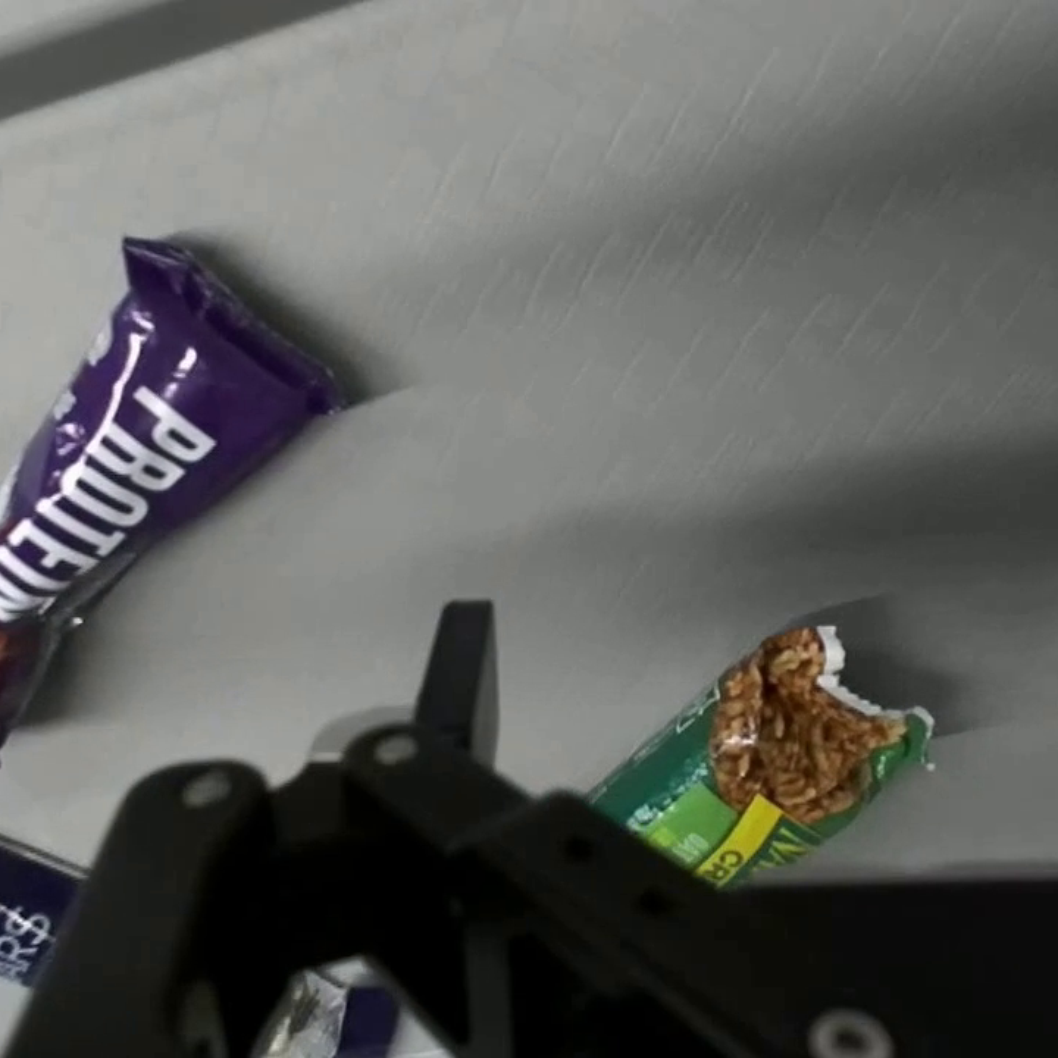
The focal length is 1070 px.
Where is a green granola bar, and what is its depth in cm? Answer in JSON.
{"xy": [670, 800], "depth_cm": 23.8}
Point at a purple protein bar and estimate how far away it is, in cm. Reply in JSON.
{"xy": [88, 494], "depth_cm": 20.5}
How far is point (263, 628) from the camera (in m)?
0.249
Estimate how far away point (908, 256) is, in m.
0.204
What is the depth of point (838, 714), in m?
0.229
